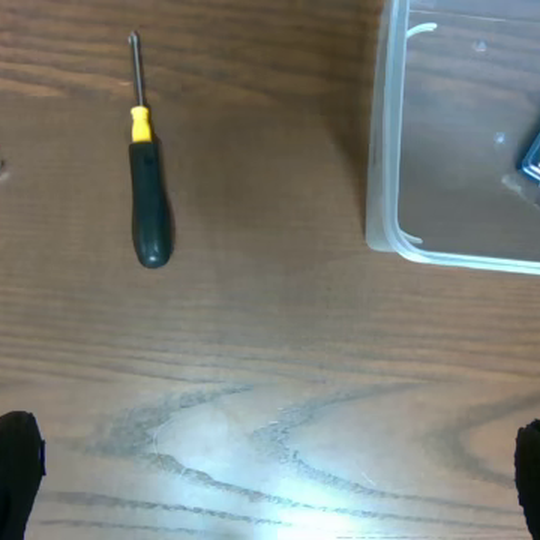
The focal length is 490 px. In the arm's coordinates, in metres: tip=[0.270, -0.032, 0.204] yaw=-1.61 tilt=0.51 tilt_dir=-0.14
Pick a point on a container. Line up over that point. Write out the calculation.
Container: pixel (482, 59)
Spot straight below the gripper: (257, 342)
Offset right in the image ≈ 0.147 m
Offset up in the image ≈ 0.189 m
Image right, in the arm's axes = (cos(yaw), sin(yaw)) = (cos(-1.61), sin(-1.61)) = (-0.039, -0.999)
Image up, in the arm's axes = (-sin(yaw), cos(yaw)) = (0.999, -0.039)
Move = offset right · image right + offset up · image up = 0.147 · (-0.039, -0.999) + 0.189 · (0.999, -0.039) = (0.183, -0.154) m
Goal = tip + move = (0.270, -0.032) + (0.183, -0.154) = (0.453, -0.186) m
Length of the move = √(0.183² + (-0.154)²) = 0.239 m
Lined up before the move (within 0.02 m)? 0.239 ≥ 0.02, so no
